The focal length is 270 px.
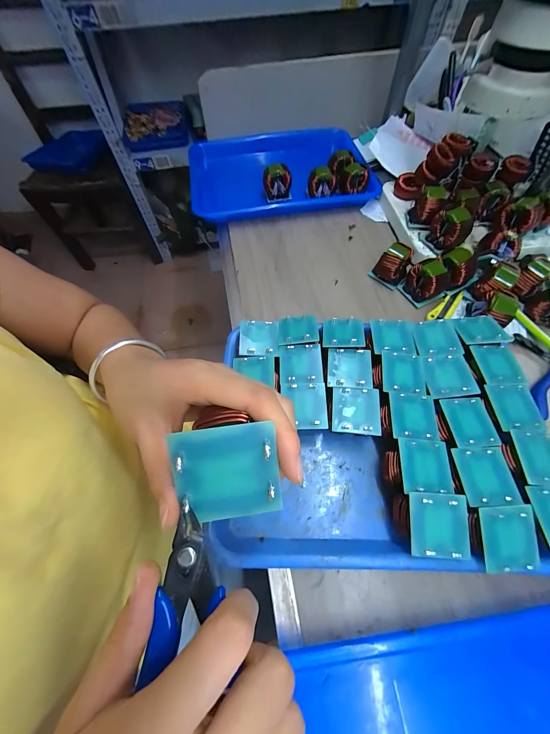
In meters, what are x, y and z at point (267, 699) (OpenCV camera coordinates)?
(-0.003, 0.119, 0.097)

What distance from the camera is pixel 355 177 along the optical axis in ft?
1.542

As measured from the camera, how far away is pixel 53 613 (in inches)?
6.32

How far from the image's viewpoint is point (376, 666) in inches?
8.15

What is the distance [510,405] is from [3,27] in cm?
198.1

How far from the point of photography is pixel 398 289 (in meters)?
0.396

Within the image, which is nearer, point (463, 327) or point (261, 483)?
point (261, 483)

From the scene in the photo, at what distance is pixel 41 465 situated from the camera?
0.551 feet

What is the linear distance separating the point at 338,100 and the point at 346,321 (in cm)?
61.9

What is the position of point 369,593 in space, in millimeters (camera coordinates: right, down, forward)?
(82, 196, 234)

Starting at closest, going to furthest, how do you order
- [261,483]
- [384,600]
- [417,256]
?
[261,483] → [384,600] → [417,256]

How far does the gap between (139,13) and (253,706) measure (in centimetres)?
141.5

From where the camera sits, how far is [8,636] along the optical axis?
0.469 feet

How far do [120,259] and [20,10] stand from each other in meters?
0.845

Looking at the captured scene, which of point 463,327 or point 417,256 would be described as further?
point 417,256

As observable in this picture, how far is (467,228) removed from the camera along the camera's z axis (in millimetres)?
364

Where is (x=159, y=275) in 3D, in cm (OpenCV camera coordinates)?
(-66.8, -52.6, 155.4)

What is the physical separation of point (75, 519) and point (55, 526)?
0.011 m

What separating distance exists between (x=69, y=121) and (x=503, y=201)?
5.880 ft

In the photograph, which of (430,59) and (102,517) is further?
(430,59)

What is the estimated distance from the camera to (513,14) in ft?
0.876

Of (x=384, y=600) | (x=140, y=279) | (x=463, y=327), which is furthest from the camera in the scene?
(x=140, y=279)

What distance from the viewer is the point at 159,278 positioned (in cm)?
156.7
